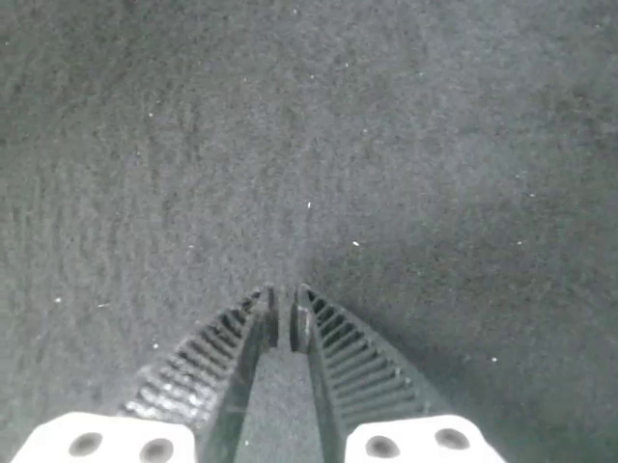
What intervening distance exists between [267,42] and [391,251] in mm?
79

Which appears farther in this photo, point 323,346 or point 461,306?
point 461,306

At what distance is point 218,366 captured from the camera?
94 mm

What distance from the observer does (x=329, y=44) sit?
0.467 ft

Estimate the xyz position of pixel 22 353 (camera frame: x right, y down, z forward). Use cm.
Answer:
(-10.0, 4.6, 15.7)

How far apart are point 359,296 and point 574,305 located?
61 millimetres

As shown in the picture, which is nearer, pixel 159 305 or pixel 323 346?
pixel 323 346

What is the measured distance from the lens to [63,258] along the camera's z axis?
156 mm

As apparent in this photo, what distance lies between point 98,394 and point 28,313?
0.129 ft

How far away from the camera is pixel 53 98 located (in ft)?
0.521

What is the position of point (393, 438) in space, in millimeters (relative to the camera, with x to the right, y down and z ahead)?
(15, 36, 75)

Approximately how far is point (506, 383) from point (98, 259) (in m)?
0.138

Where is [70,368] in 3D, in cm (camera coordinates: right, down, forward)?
(-8.2, 5.0, 15.4)

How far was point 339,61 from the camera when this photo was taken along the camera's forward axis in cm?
14.2

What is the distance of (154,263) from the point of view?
15.0cm

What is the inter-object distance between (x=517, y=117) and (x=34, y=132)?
164 millimetres

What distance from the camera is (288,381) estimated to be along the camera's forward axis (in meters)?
0.139

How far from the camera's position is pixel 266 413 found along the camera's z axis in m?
0.140

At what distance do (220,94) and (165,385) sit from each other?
0.096 meters

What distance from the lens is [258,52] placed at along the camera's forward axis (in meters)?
0.146
